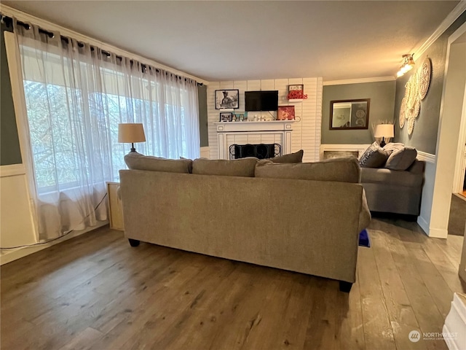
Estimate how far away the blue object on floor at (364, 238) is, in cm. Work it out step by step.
Edge pixels: (365, 229), (364, 246)
Real span: about 17.7 cm
Span in pixels = sqrt((365 - 364)^2 + (246 - 229)^2) = 17 px
Focal length: about 250 px
Distance = focal length * real span / span in pixels = 250 * 17.7 / 17 = 260.3 cm
